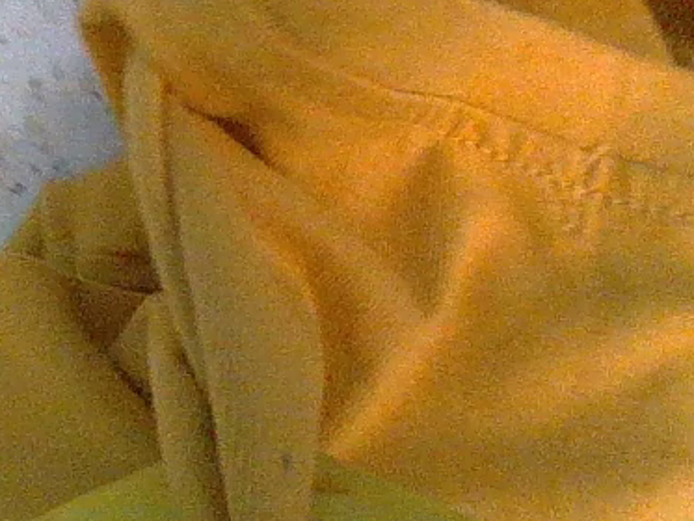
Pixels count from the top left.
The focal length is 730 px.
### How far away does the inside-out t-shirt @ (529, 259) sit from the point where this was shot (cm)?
15.2 cm

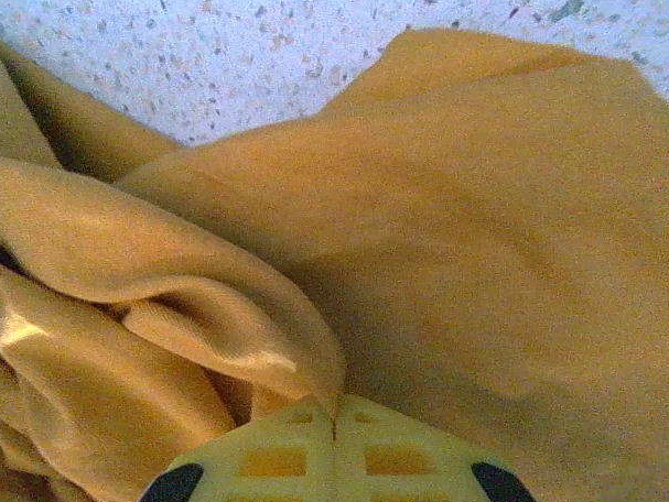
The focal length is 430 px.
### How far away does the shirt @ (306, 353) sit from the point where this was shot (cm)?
8.9 cm

